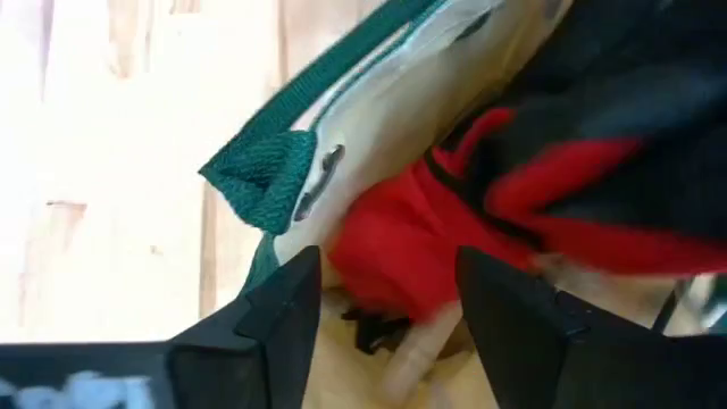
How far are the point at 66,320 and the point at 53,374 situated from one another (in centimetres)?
29.1

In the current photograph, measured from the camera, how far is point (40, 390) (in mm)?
34

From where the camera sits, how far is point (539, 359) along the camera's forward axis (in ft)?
0.221

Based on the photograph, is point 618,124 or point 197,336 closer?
point 197,336

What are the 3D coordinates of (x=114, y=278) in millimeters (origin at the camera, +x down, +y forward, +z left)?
(53, 254, 172)

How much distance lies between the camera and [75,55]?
28.1 centimetres

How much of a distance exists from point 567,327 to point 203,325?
6.2cm

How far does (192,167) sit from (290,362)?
8.69 inches

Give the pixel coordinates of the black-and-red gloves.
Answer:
(392, 243)

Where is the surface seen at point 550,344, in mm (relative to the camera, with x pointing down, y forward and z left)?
(25, 64, -32)

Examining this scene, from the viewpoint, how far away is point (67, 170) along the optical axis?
0.881ft

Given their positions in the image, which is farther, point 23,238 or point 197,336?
point 23,238

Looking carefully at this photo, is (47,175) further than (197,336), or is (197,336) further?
(47,175)

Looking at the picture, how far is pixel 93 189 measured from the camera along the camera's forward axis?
0.265m

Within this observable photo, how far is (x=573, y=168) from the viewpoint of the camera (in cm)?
12.1

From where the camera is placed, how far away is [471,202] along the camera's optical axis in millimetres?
144

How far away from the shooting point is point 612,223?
0.119 metres
